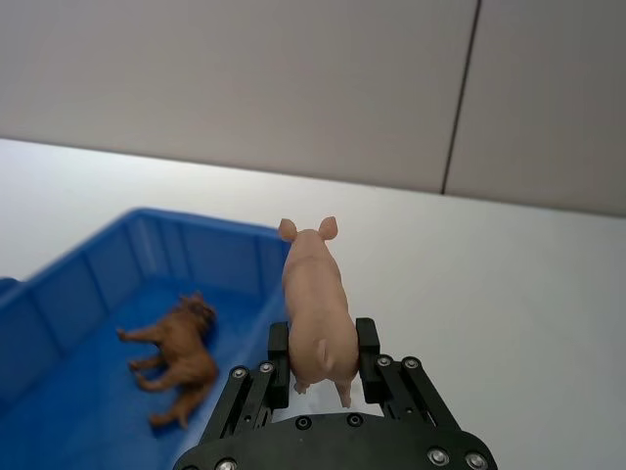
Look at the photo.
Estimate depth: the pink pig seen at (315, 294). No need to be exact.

~17 cm.

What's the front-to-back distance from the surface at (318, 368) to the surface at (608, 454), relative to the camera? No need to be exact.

~8 cm.

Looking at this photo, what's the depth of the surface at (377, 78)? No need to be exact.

~48 cm.

